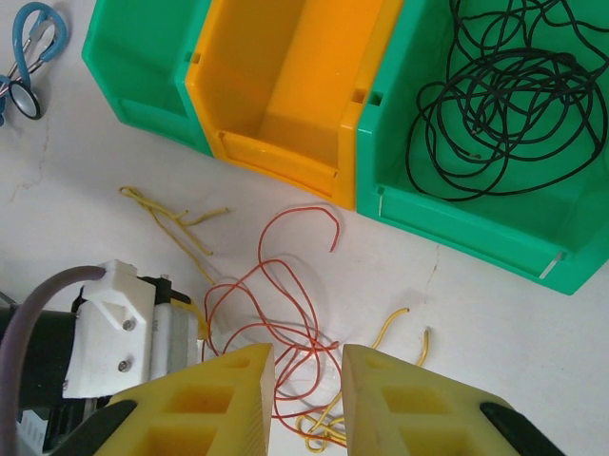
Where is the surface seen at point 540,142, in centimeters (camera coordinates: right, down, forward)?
(13.8, -4.9, 21.5)

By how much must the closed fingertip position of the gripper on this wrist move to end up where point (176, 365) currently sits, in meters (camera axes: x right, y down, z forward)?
(-0.064, 0.035, 0.091)

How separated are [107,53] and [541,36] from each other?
1.012 ft

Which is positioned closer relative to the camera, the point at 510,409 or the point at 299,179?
the point at 510,409

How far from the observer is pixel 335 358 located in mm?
269

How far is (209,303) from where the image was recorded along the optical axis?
0.321 meters

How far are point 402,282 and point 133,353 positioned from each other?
16.6 centimetres

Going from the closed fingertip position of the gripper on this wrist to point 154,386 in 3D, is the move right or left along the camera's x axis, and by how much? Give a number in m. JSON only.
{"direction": "left", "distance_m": 0.029}

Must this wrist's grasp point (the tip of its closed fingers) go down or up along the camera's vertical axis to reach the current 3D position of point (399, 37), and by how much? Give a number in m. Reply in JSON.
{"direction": "up", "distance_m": 0.124}

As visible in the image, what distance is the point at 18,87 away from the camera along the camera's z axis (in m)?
0.432

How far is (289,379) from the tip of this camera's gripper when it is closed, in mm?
207

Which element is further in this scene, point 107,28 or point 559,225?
point 107,28

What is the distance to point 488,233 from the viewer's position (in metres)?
0.188

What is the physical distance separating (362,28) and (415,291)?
0.619 ft

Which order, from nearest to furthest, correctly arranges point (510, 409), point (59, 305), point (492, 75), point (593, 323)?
point (510, 409) < point (593, 323) < point (492, 75) < point (59, 305)

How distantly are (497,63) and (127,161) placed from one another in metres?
0.334

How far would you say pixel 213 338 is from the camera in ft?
1.042

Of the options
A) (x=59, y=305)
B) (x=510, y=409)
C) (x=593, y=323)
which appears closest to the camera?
(x=510, y=409)

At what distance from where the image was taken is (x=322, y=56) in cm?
28.0

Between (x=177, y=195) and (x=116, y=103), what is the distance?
0.092 metres

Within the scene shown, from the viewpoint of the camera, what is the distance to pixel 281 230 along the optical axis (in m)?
0.294

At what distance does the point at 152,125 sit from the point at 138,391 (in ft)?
0.940

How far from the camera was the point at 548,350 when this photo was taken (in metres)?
0.211

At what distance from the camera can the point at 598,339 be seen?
20.2 centimetres

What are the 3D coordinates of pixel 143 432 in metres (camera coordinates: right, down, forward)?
(-0.024, 0.031, 0.056)

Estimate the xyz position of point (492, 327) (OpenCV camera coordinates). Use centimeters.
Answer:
(11.5, 6.0, 22.5)

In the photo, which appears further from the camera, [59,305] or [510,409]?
[59,305]
